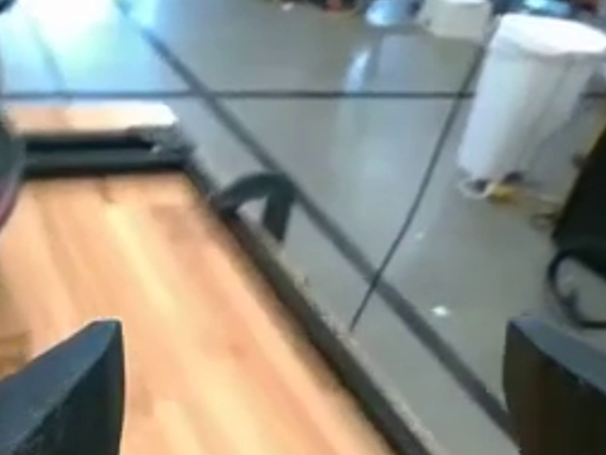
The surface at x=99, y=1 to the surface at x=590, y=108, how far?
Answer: 2.59 metres
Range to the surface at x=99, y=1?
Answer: 4.20 metres
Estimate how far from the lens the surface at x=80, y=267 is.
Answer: 0.69 metres
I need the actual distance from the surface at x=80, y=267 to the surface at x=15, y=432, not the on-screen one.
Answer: 0.65 metres
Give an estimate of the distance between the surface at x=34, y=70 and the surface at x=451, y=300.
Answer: 2.00 metres
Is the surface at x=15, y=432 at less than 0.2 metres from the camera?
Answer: yes
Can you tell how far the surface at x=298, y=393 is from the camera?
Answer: 0.62 metres
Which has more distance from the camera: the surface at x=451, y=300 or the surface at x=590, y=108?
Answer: the surface at x=590, y=108
